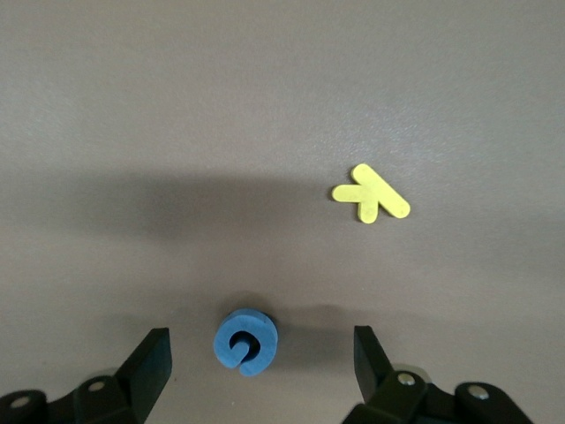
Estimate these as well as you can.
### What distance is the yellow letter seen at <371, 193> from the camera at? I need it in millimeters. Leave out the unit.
161

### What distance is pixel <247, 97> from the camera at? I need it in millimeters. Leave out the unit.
164

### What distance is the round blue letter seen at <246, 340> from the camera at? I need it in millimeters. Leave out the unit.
173

